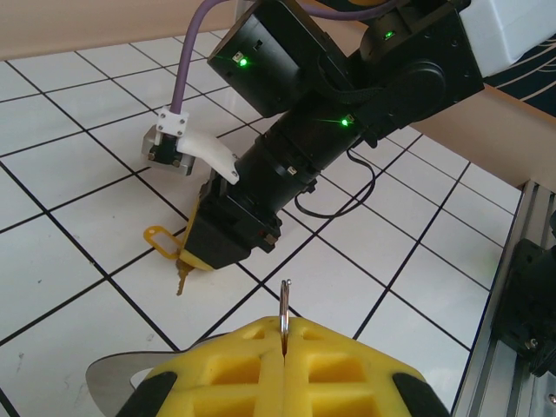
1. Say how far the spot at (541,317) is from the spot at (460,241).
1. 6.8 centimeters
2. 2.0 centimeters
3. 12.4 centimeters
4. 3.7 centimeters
3. 12.4 centimeters
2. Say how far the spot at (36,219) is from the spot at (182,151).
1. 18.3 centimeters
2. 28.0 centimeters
1. 18.3 centimeters
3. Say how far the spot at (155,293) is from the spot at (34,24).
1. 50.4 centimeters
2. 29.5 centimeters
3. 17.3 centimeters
1. 50.4 centimeters
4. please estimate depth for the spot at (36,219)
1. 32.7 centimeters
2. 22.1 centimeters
1. 32.7 centimeters
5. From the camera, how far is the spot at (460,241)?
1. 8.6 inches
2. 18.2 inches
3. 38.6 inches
2. 18.2 inches
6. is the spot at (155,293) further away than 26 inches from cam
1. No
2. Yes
1. No
